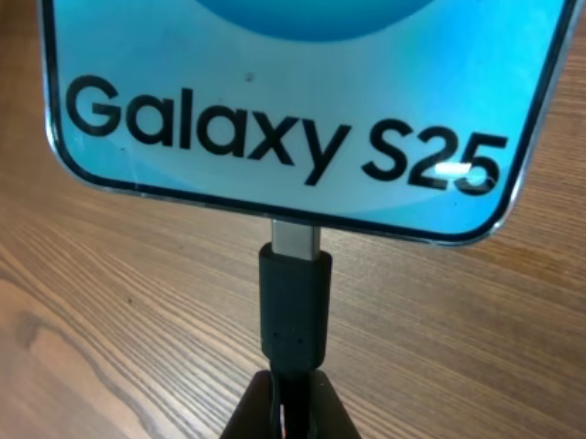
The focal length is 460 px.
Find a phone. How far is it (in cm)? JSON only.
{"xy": [322, 98], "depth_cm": 6.0}
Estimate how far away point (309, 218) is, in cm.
6.7
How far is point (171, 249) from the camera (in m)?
0.449
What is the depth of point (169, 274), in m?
0.446
